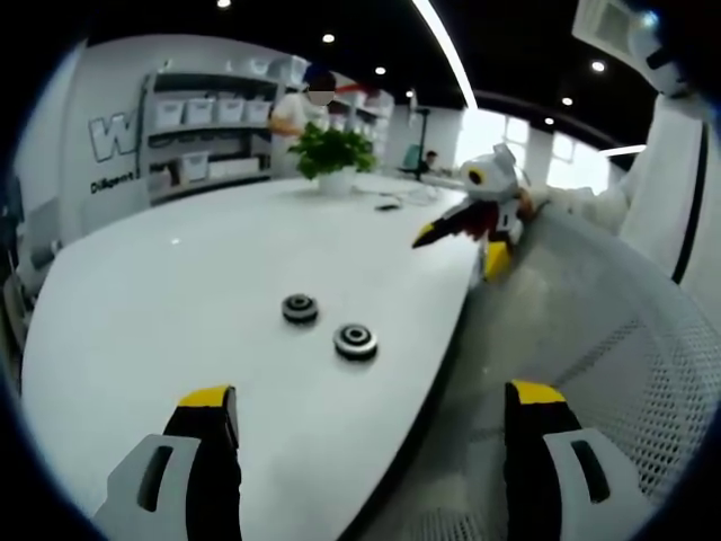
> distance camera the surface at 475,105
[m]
3.74 m
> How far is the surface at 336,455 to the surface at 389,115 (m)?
5.33 m
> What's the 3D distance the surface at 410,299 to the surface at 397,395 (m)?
0.16 m
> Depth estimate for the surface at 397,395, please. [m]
0.19 m
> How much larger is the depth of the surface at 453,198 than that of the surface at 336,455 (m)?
1.18 m
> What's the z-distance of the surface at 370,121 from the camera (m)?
3.76 m
